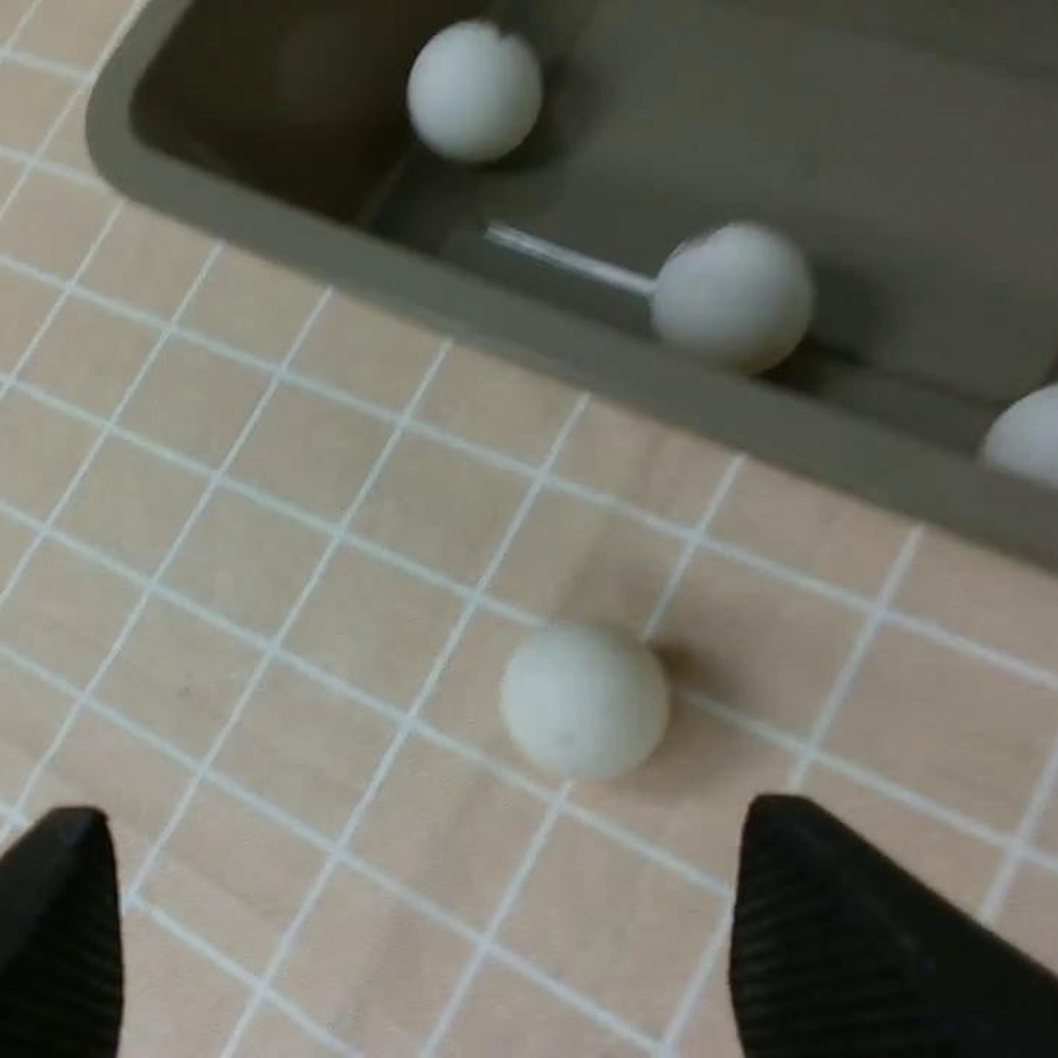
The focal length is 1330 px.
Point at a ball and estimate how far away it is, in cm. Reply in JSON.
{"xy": [587, 685], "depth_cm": 30.7}
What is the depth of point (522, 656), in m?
0.320
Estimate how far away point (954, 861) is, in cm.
30.1
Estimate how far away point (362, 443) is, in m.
0.398
